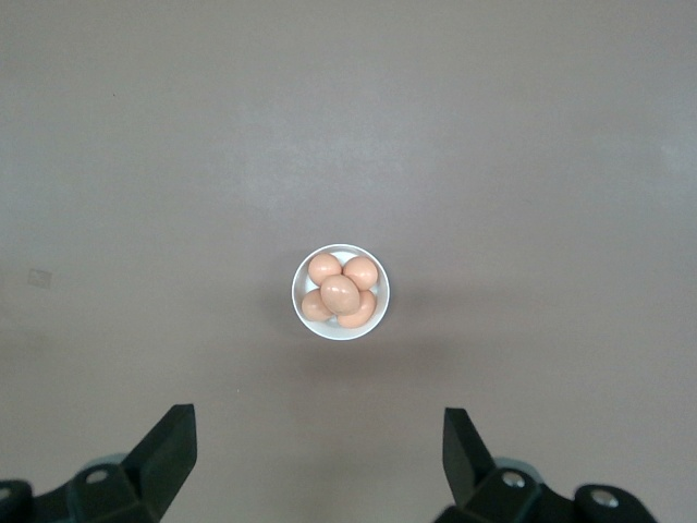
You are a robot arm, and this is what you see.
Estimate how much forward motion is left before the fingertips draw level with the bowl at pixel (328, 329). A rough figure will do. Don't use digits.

Fourteen inches.

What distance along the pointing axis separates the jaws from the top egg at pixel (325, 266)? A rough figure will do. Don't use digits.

Fourteen inches.

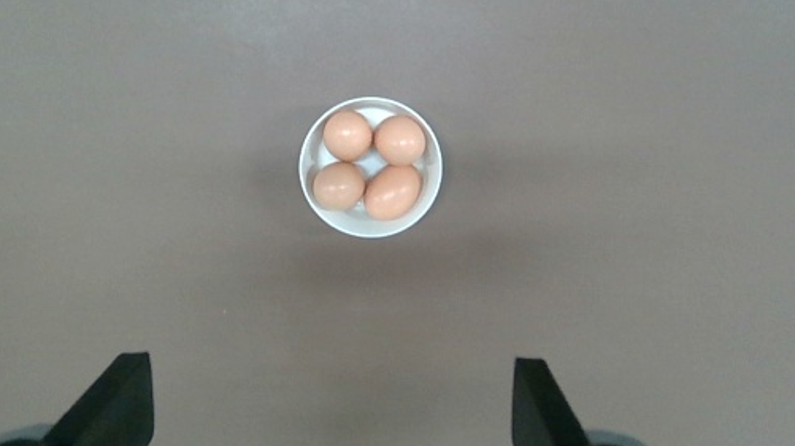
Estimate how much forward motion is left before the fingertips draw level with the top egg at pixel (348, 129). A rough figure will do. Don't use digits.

Fourteen inches.

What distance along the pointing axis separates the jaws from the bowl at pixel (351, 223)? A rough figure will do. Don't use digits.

Fourteen inches.

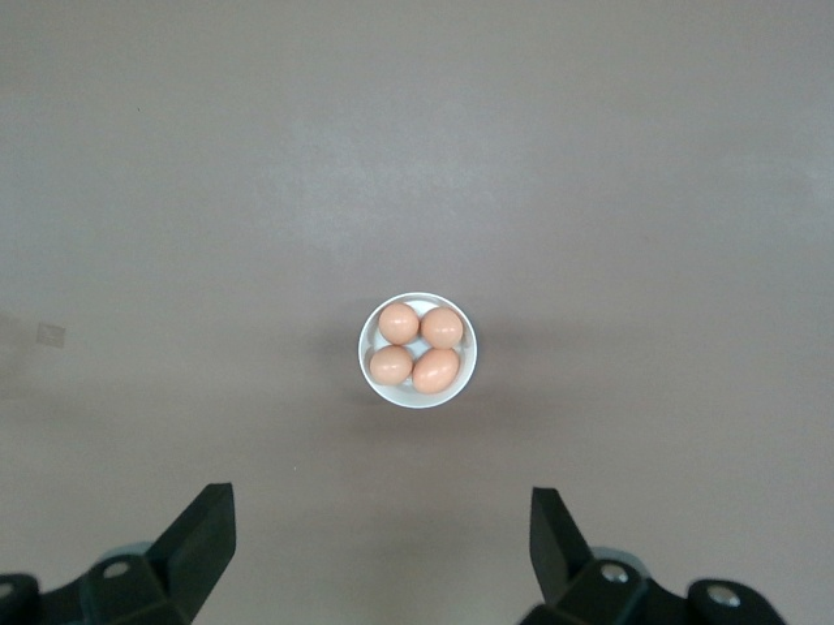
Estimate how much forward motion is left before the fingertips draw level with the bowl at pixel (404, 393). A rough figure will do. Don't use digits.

Fourteen inches.

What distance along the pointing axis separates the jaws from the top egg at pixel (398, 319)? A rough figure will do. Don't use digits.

Thirteen inches.

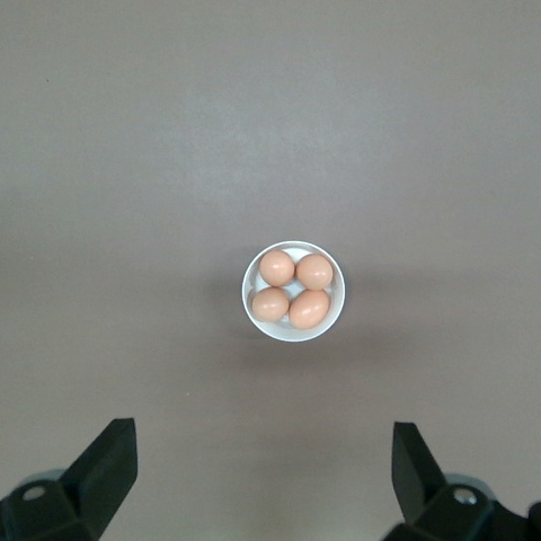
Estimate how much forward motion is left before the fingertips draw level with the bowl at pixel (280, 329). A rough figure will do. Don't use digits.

Fourteen inches.

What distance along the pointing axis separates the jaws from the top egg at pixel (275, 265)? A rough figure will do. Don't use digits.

Thirteen inches.

